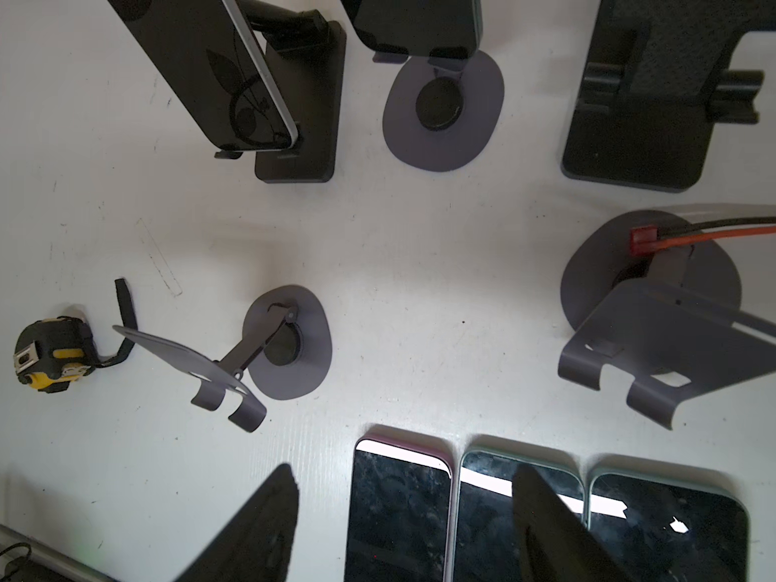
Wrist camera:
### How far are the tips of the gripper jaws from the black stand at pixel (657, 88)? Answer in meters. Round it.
Approximately 0.19m.

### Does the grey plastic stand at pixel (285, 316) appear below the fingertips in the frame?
No.

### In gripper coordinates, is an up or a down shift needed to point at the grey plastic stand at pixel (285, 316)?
Go down.

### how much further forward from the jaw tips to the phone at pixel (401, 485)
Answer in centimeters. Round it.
8cm more.

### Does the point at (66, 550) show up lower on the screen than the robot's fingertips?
Yes.

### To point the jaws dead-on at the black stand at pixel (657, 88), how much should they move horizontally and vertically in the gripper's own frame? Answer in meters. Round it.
Go 0.12m right and 0.10m up.

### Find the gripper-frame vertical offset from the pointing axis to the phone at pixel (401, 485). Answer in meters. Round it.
You'd move 0.12m down.

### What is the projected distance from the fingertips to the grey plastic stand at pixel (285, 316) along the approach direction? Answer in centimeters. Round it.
About 15cm.

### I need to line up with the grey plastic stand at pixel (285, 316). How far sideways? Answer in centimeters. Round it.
Around 9cm left.

